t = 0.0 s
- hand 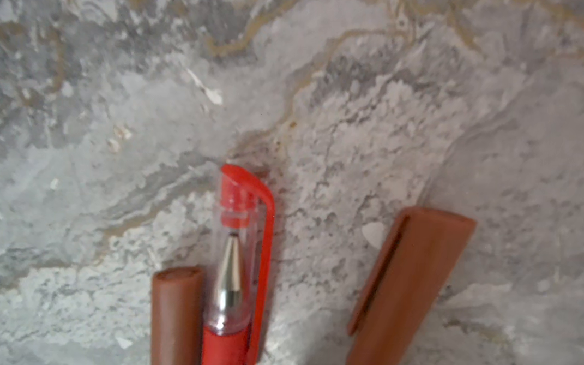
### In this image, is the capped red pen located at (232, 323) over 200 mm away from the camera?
no

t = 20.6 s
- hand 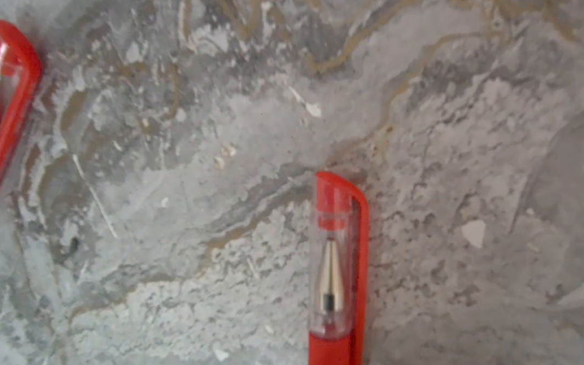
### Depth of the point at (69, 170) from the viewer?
123 mm

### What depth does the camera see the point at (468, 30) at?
79 mm

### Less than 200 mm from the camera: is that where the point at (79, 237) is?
yes

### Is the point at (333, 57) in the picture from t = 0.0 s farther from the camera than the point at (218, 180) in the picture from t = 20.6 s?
no

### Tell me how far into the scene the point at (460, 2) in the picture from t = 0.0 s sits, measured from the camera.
72 mm

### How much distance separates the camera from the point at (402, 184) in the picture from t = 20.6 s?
86 mm

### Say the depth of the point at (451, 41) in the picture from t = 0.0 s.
73 mm

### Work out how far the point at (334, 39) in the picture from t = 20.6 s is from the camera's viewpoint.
90 mm

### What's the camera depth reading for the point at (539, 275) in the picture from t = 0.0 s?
75 mm

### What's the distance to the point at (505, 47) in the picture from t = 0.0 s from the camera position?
71 mm

